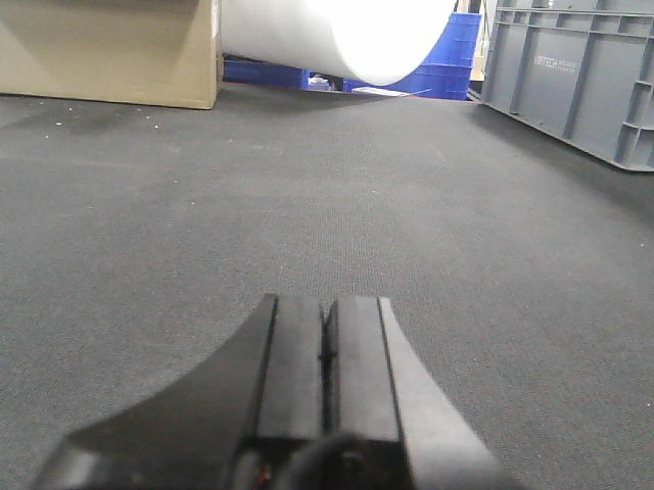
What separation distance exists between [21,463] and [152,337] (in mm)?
105

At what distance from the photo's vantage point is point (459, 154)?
2.684 ft

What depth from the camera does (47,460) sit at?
9.53 inches

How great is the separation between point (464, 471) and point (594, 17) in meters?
0.949

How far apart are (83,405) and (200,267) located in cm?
16.0

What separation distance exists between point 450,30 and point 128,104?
0.956 metres

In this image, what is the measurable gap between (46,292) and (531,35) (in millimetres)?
1013

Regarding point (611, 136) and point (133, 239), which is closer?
point (133, 239)

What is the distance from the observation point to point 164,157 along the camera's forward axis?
0.686 metres

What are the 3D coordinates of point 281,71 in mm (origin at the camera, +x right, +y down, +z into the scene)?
(-86, -386, 1300)

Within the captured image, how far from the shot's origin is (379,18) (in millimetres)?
1065

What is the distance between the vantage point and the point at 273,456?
6.9 centimetres

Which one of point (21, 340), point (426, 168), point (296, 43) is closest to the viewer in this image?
point (21, 340)

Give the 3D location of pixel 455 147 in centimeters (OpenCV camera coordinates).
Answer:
(23.6, -12.7, 85.7)

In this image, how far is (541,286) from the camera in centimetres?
43.6

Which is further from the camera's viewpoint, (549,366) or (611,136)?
(611,136)

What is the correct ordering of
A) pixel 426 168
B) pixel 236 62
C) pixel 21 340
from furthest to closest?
pixel 236 62 → pixel 426 168 → pixel 21 340

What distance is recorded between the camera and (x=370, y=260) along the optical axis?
0.454 metres

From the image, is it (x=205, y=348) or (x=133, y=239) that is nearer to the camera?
(x=205, y=348)

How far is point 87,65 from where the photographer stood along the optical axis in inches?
36.60

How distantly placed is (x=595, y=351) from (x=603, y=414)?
0.067 m

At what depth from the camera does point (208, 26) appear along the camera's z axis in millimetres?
928

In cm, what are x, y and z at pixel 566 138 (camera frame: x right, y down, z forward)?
(44.5, -14.9, 90.5)
